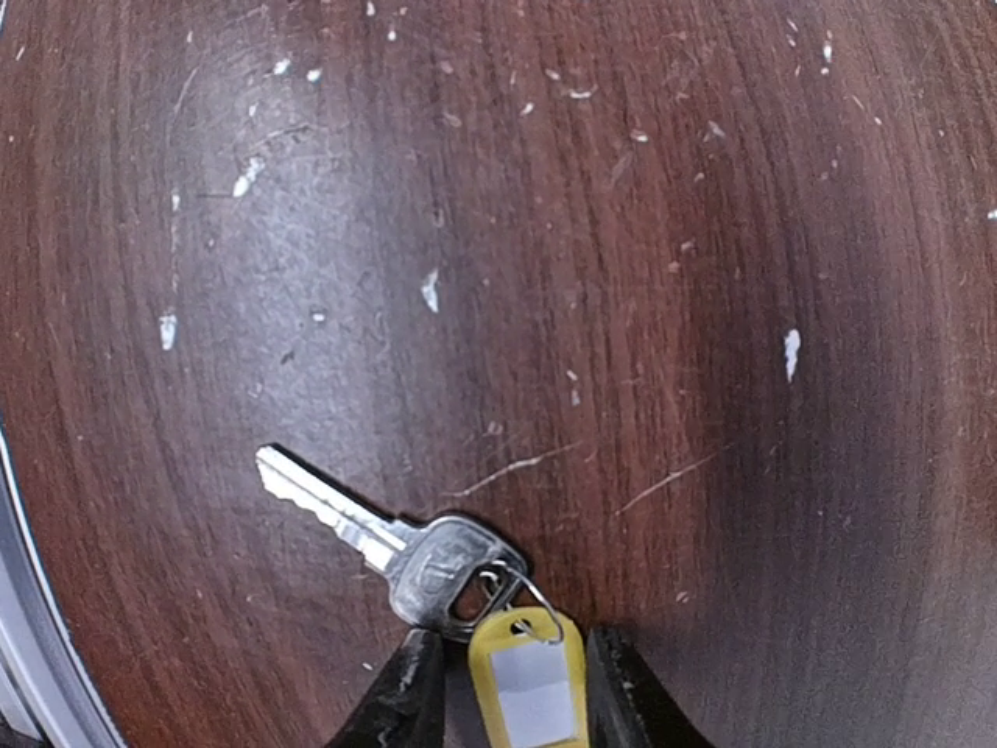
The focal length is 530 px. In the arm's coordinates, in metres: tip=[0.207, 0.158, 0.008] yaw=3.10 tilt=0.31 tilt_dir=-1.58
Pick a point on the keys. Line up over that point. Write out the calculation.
Keys: pixel (444, 569)
Where the gripper would land: (513, 653)
Gap right in the picture ≈ -0.013 m
Gap up in the picture ≈ 0.019 m
Picture right, in the arm's axes = (cos(yaw), sin(yaw)) = (cos(3.10), sin(3.10)) = (-0.999, 0.042)
Picture up, in the arm's axes = (-sin(yaw), cos(yaw)) = (-0.042, -0.999)
Move = gap right · picture right + gap up · picture up = -0.013 · (-0.999, 0.042) + 0.019 · (-0.042, -0.999) = (0.012, -0.020) m
Goal = tip + move = (0.207, 0.158) + (0.012, -0.020) = (0.219, 0.138) m
Distance to move = √(0.012² + (-0.020)²) = 0.023 m
Already lined up (within 0.02 m)? 0.023 ≥ 0.02, so no
